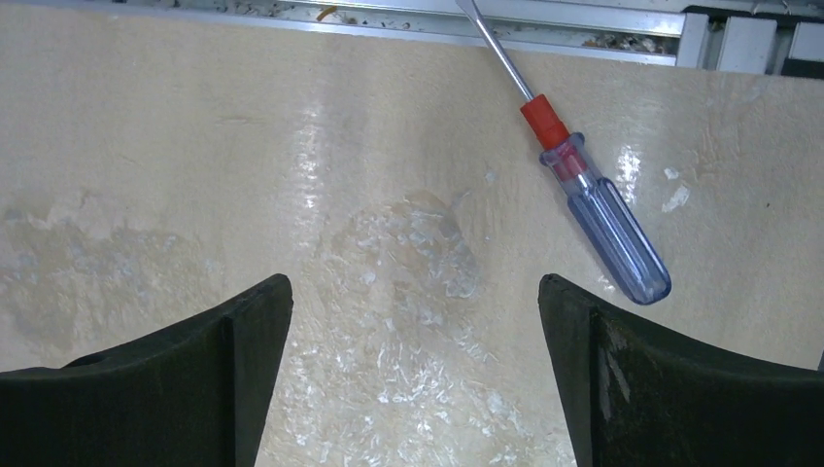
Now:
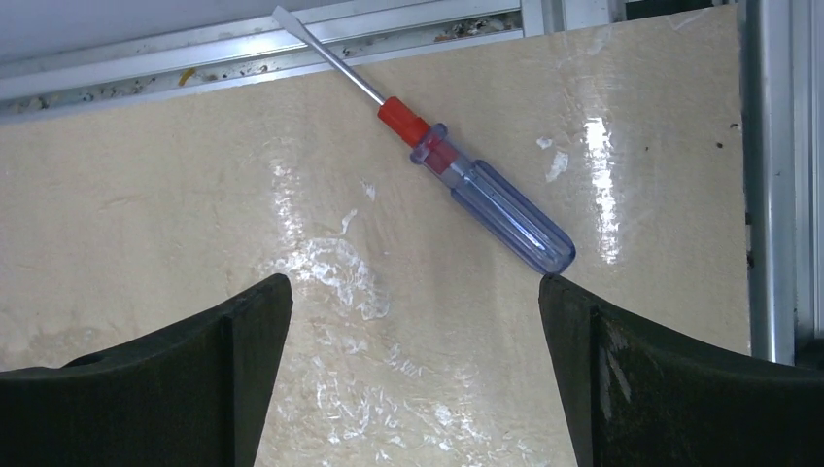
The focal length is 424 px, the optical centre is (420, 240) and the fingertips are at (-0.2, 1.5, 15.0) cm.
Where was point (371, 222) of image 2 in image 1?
[482, 205]
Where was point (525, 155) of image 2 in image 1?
[649, 180]
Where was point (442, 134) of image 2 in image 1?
[579, 145]
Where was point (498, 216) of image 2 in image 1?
[606, 235]
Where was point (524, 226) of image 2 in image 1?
[627, 250]
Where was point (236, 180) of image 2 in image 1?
[360, 129]
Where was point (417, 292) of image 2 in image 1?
[506, 282]
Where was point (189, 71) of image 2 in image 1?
[331, 8]
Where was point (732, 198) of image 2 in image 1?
out of view
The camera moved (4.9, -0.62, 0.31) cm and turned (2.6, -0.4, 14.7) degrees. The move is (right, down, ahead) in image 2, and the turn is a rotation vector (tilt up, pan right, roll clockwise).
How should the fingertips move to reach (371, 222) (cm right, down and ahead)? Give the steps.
Match in image 1: (482, 205)
Lens distortion: small
With the camera's turn undone = (482, 205) rotated by (-2.6, 0.4, -14.7) degrees = (476, 209)
Shift in x = 476 - 371 = 105 px
Pixels from centre = 476 - 420 = 56 px
Depth = (focal length * move right - pixels from centre * move ahead) / shift = (424 * 4.9 - 56 * 0.31) / 105 = (2077.6 - 17.36) / 105 = 2060.24 / 105 = 19.6 cm
Right of the camera = (x - centre x) * depth / focal length = (371 - 420) * 19.6 / 424 = -2.3 cm
Down from the camera = (y - centre y) * depth / focal length = (222 - 240) * 19.6 / 424 = -0.8 cm
From the fingertips = (right, down, depth) - fingertips = (-2.3, -0.8, 19.6) - (-0.2, 1.5, 15.0) = (-2.1, -2.3, 4.6) cm
Would the fingertips close on that exact spot? no
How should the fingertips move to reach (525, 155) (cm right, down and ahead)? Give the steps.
Match in image 1: (649, 180)
Lens distortion: small
With the camera's turn undone = (649, 180) rotated by (-2.6, 0.4, -14.7) degrees = (631, 143)
Shift in x = 631 - 525 = 106 px
Pixels from centre = 631 - 420 = 211 px
Depth = (focal length * move right - pixels from centre * move ahead) / shift = (424 * 4.9 - 211 * 0.31) / 106 = (2077.6 - 65.41) / 106 = 2012.19 / 106 = 19.0 cm
Right of the camera = (x - centre x) * depth / focal length = (525 - 420) * 19.0 / 424 = 4.7 cm
Down from the camera = (y - centre y) * depth / focal length = (155 - 240) * 19.0 / 424 = -3.8 cm
From the fingertips = (right, down, depth) - fingertips = (4.7, -3.8, 19.0) - (-0.2, 1.5, 15.0) = (4.9, -5.3, 4.0) cm
Would the fingertips close on that exact spot? no
